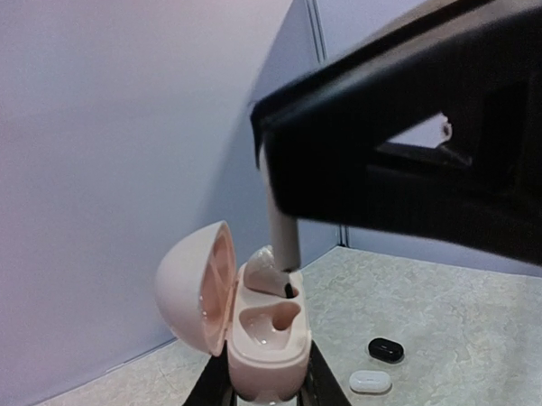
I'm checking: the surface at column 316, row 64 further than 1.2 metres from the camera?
no

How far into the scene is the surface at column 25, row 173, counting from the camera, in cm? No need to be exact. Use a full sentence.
Measured from the camera, the surface at column 25, row 173 is 41 centimetres away.

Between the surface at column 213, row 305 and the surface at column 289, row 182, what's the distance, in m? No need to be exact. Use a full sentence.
Between the surface at column 213, row 305 and the surface at column 289, row 182, the distance is 0.04 metres.

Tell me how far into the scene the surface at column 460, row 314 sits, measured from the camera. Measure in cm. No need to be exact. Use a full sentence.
The z-distance from the camera to the surface at column 460, row 314 is 53 centimetres.

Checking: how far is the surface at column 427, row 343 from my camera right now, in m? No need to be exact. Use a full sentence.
In this image, the depth of the surface at column 427, row 343 is roughly 0.48 metres.

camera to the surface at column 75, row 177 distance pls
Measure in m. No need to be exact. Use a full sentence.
Measured from the camera, the surface at column 75, row 177 is 0.48 metres away.

